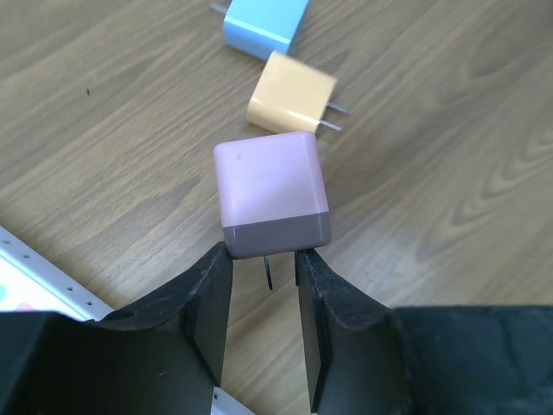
Question: A curtain is raised over the photo from its bottom edge. Which of the small yellow square plug at (291, 91) or the small blue square plug at (264, 27) gets covered first?
Answer: the small yellow square plug

Question: Moving your eyes downward from the top of the picture, which do you hit first: the small blue square plug at (264, 27) or the pink cube-shaped plug at (271, 194)?
Answer: the small blue square plug

